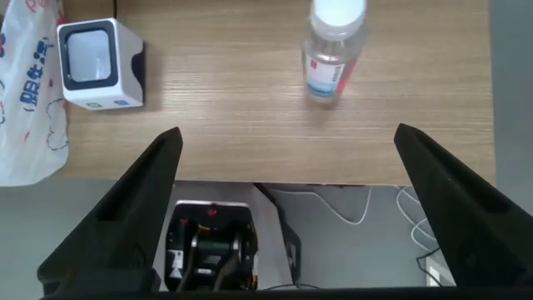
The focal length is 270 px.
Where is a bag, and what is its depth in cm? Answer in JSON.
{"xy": [34, 141], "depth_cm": 39.4}
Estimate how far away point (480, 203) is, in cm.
7.8
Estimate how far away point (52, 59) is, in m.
0.40
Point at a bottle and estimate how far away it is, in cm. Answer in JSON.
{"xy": [331, 47], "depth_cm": 21.4}
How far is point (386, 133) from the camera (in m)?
0.38
